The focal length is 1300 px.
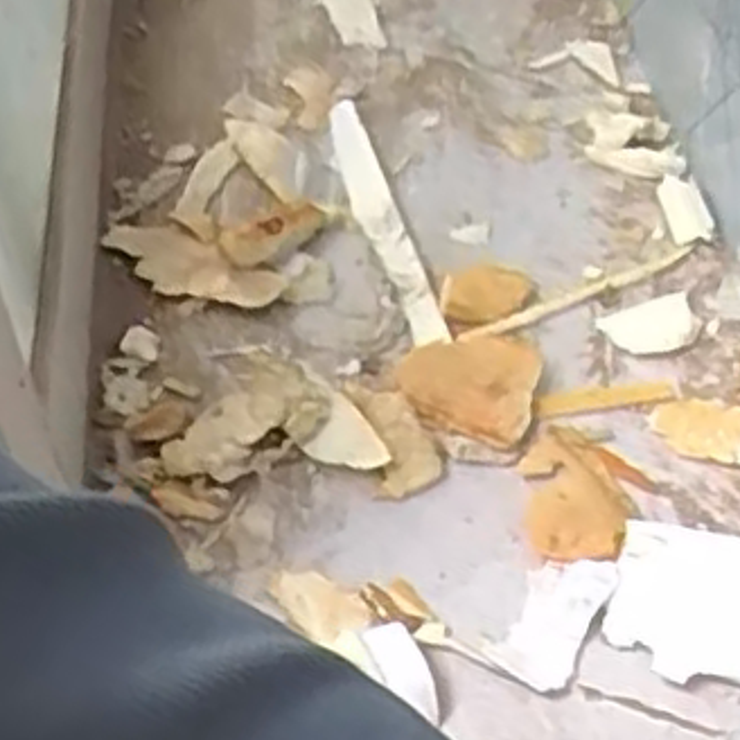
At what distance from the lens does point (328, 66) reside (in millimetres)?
1092

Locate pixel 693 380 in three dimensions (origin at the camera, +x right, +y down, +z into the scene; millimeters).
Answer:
(192, 6, 769)

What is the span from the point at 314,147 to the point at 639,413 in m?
0.36

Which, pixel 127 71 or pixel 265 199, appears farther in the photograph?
pixel 127 71

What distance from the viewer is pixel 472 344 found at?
783 millimetres

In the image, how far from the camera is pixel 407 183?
0.95 m

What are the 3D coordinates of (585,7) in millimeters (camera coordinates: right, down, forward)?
(186, -306, 1153)

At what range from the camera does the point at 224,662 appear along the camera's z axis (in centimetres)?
21.8

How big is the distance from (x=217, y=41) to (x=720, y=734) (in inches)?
29.28

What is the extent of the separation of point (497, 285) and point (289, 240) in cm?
14.1

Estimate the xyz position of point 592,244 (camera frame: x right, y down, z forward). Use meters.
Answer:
(0.149, -0.082, 0.883)

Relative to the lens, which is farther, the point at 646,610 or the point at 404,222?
the point at 404,222

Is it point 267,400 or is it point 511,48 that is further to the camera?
point 511,48

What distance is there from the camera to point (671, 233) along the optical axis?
0.88 metres

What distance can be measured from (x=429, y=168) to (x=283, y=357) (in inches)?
9.43

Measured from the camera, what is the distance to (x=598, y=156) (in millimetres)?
965

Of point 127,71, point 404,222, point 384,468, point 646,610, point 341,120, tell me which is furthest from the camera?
point 127,71

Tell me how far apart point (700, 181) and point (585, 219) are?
0.09 metres

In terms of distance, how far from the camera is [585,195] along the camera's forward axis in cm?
92.7

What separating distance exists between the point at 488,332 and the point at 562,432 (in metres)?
0.10

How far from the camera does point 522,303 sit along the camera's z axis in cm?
82.9

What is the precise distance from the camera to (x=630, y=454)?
72.0 centimetres

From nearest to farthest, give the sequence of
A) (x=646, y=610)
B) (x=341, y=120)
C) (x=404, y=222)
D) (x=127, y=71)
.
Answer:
1. (x=646, y=610)
2. (x=404, y=222)
3. (x=341, y=120)
4. (x=127, y=71)
